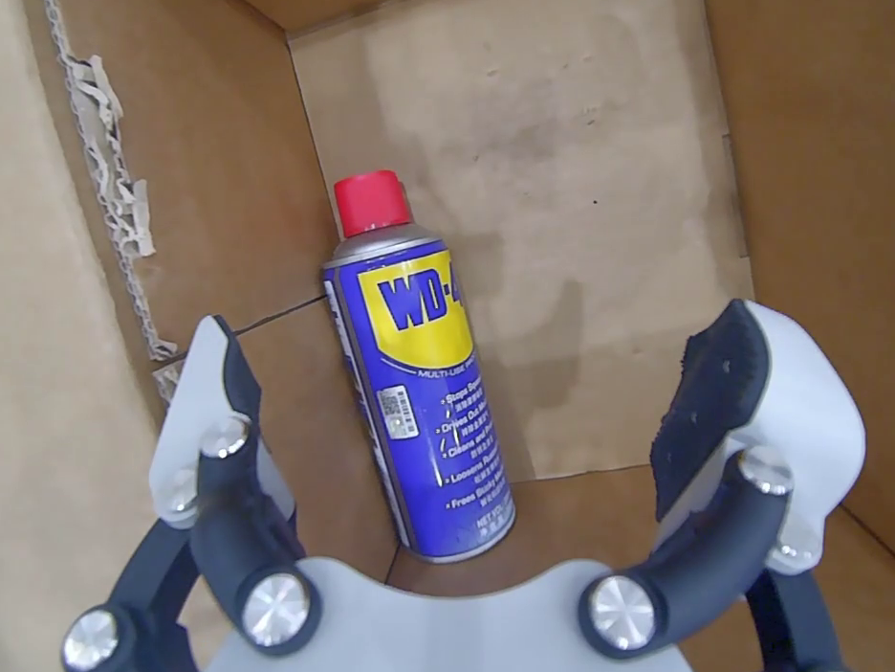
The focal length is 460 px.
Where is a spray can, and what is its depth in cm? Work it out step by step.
Location: (390, 280)
Edges: (360, 175), (467, 557)
Size in the image = sqrt((467 - 360)**2 + (557 - 175)**2) = 397 px
Physical size ~ 19.4 cm
Distance from the camera = focal length * physical size / size in the image = 460 * 19.4 / 397 = 22.5 cm
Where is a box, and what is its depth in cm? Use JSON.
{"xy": [759, 55], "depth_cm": 18.9}
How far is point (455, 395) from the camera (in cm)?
21.8
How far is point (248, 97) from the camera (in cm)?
19.9
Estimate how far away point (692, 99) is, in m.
0.234
